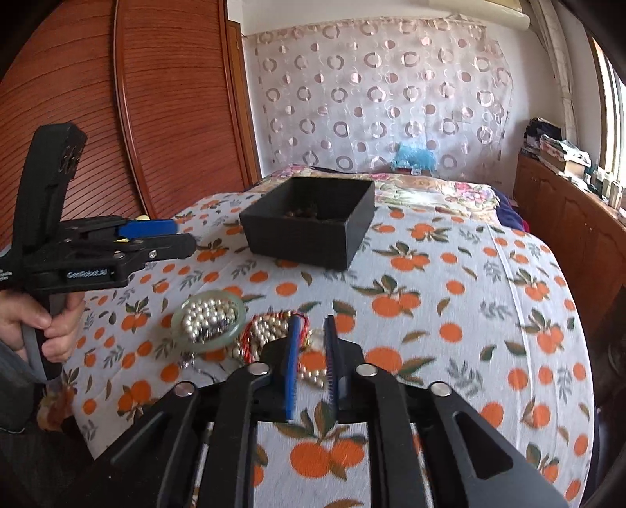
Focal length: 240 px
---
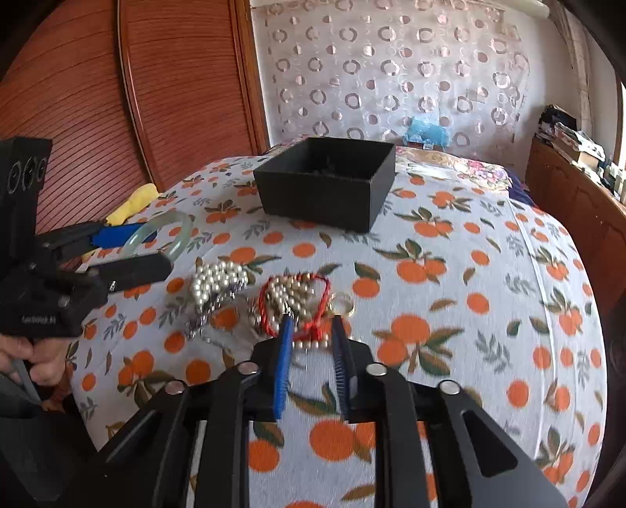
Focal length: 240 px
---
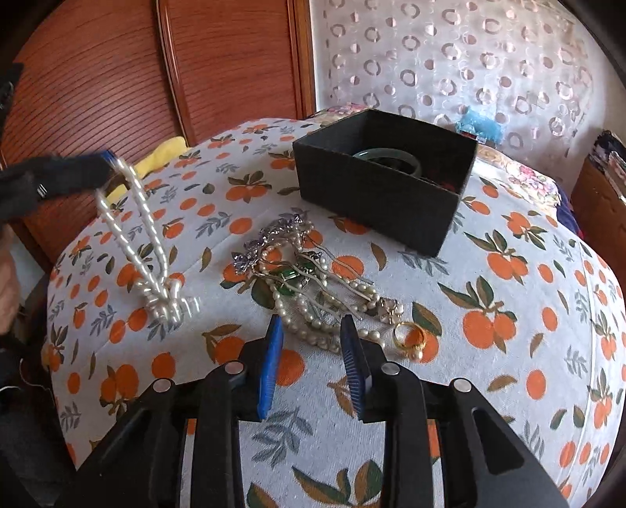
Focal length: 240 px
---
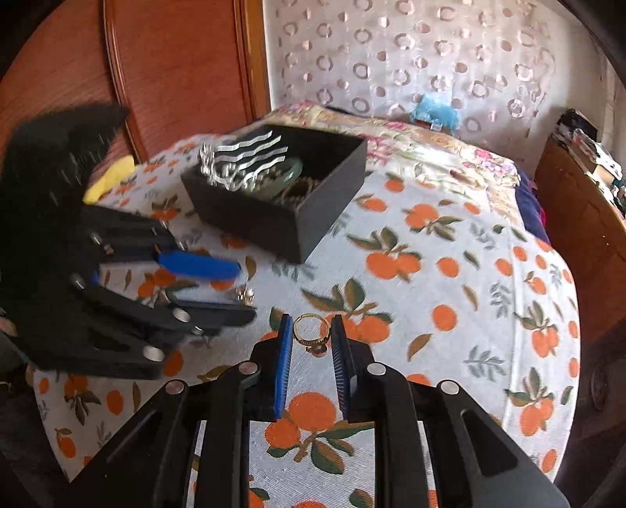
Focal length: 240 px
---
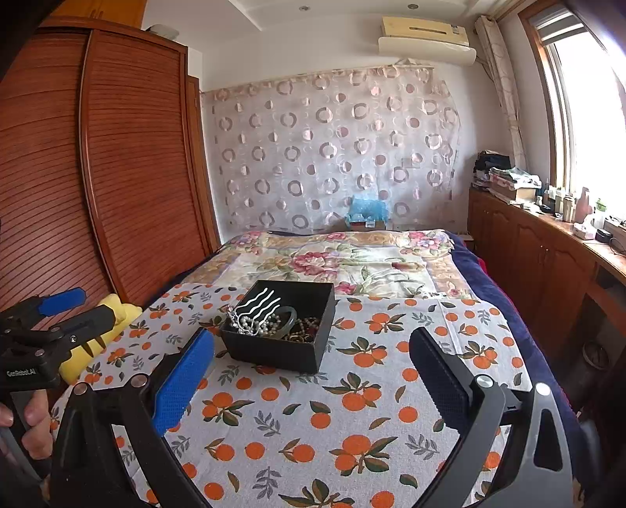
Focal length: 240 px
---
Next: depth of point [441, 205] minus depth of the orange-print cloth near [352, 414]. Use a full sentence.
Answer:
The offset in depth of point [441, 205] relative to the orange-print cloth near [352, 414] is 166.5 cm.
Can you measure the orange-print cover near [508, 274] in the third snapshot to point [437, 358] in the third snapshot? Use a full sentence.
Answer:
Measured in 3D, the distance from the orange-print cover near [508, 274] in the third snapshot to point [437, 358] in the third snapshot is 9.9 cm.
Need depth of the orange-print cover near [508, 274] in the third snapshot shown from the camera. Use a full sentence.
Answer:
The picture puts the orange-print cover near [508, 274] in the third snapshot shown at a depth of 14.3 cm.
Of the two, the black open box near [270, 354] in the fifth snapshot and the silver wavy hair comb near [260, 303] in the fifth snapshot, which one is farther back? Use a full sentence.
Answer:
Given the black open box near [270, 354] in the fifth snapshot and the silver wavy hair comb near [260, 303] in the fifth snapshot, the farther one from the lens is the silver wavy hair comb.
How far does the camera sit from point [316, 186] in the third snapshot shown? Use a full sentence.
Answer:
The distance from the camera to point [316, 186] in the third snapshot shown is 18.8 cm.
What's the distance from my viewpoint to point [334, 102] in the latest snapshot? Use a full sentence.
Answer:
From the lens, point [334, 102] in the latest snapshot is about 171.6 cm away.
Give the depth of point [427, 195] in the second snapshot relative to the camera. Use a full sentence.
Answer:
The estimated depth of point [427, 195] in the second snapshot from the camera is 27.3 cm.
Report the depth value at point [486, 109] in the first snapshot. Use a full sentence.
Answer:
In camera coordinates, point [486, 109] in the first snapshot has a depth of 123.6 cm.
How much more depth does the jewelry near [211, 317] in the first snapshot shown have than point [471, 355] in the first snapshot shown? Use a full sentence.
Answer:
Seen from the camera, the jewelry near [211, 317] in the first snapshot shown lies further off than point [471, 355] in the first snapshot shown by about 4.5 cm.
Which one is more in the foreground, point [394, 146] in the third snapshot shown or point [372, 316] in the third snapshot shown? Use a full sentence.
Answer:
Comparing point [394, 146] in the third snapshot shown with point [372, 316] in the third snapshot shown, the nearer to the camera is point [372, 316] in the third snapshot shown.
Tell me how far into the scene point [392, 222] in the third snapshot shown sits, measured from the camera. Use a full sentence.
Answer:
Measured from the camera, point [392, 222] in the third snapshot shown is 16.2 cm away.
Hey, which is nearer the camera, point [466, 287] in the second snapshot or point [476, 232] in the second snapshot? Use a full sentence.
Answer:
Comparing how far point [466, 287] in the second snapshot and point [476, 232] in the second snapshot are from the camera, the nearer is point [466, 287] in the second snapshot.
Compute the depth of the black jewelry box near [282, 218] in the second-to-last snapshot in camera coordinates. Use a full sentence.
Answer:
The picture puts the black jewelry box near [282, 218] in the second-to-last snapshot at a depth of 15.3 cm.
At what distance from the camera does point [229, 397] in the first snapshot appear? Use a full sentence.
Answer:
The z-distance from the camera to point [229, 397] in the first snapshot is 6.1 cm.
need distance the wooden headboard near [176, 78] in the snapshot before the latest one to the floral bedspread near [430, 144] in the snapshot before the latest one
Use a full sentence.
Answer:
The vector from the wooden headboard near [176, 78] in the snapshot before the latest one to the floral bedspread near [430, 144] in the snapshot before the latest one has a length of 120.3 cm.
